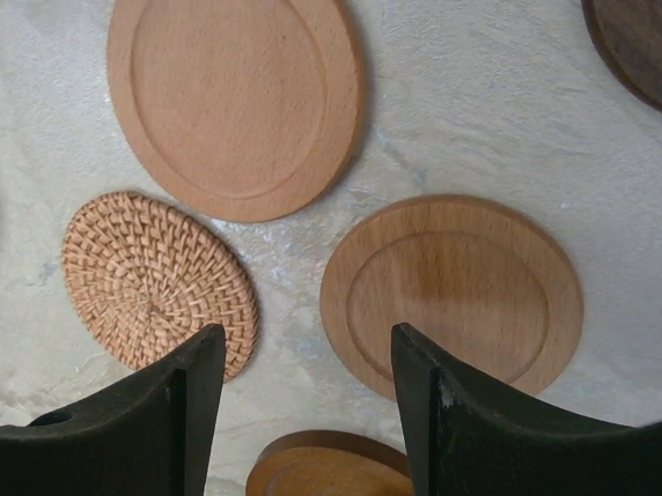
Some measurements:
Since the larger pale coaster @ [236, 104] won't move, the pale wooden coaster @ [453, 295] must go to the left in the image to meet it.
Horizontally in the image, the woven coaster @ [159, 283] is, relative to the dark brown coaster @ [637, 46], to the left.
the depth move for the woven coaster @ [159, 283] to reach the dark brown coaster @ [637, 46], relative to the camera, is closer
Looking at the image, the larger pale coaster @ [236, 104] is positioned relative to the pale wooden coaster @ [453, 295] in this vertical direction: up.
